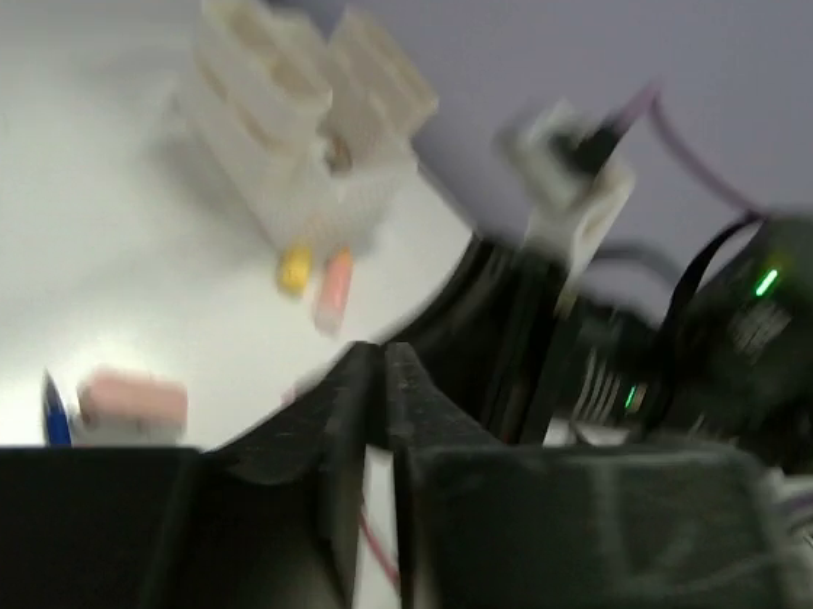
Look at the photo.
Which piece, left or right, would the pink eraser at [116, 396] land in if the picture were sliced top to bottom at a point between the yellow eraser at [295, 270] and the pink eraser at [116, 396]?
Left.

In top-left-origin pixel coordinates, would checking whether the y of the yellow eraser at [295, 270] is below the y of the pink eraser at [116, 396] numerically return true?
Yes.

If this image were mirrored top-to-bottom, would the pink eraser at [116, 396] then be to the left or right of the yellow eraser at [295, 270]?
Left.

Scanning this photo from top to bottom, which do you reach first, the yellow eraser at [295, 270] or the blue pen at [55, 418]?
The yellow eraser.

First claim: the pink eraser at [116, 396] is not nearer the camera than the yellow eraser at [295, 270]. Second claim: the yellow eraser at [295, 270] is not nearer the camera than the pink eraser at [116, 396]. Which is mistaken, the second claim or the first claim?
The first claim.

